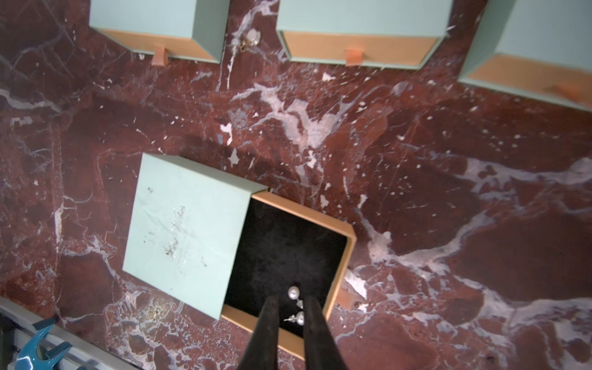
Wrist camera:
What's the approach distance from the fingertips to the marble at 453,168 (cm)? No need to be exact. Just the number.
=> 7
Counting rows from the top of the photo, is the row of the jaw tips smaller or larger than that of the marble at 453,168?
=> larger
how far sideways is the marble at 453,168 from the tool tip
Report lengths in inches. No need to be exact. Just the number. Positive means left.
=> -4
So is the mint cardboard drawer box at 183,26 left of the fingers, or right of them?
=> left
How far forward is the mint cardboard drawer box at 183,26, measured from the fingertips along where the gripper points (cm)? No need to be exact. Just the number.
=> 11
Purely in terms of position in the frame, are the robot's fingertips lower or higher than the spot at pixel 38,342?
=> higher
